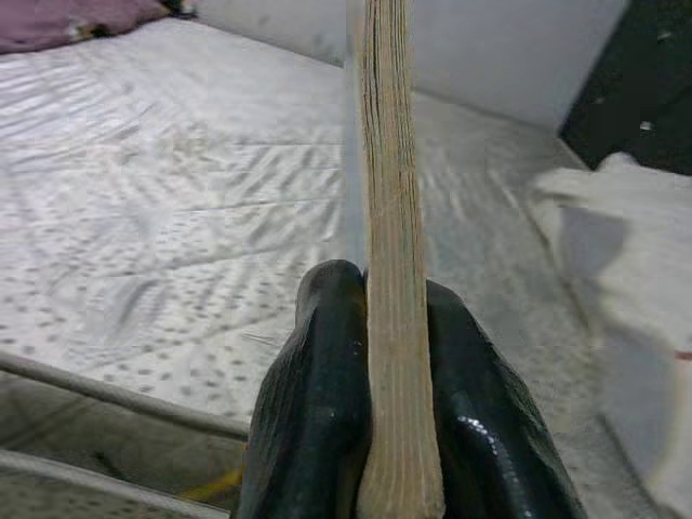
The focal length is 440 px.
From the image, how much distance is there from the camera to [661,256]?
0.502 metres

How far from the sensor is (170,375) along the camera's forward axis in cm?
35.3

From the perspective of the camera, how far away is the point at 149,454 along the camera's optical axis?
1.086 feet

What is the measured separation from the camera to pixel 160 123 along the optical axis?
72.7 centimetres

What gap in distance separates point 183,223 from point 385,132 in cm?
48.4

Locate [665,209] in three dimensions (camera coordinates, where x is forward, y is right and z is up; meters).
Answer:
(0.573, 0.412, 0.063)

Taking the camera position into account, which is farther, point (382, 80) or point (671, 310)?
point (671, 310)

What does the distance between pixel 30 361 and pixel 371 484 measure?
14.63 inches

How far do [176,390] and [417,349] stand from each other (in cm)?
32.9

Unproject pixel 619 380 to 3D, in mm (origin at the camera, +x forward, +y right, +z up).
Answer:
(451, 277, -126)

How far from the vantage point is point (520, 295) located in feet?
1.964

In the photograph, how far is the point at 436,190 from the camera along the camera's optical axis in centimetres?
81.1

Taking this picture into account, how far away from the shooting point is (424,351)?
63 mm

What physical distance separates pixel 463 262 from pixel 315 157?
330 mm

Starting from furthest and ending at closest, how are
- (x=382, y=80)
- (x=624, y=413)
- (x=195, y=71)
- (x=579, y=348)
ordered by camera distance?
(x=195, y=71) → (x=579, y=348) → (x=624, y=413) → (x=382, y=80)

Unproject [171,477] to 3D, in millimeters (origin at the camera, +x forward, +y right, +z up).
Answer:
(335, -136, -168)

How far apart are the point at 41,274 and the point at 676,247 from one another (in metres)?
0.667

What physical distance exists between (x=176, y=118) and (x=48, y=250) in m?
0.410

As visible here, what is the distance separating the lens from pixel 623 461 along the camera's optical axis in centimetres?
40.4

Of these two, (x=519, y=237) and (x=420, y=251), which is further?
(x=519, y=237)

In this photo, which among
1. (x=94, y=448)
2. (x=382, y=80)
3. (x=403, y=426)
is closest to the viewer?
(x=403, y=426)

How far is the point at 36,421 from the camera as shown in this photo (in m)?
0.326

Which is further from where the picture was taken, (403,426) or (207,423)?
(207,423)
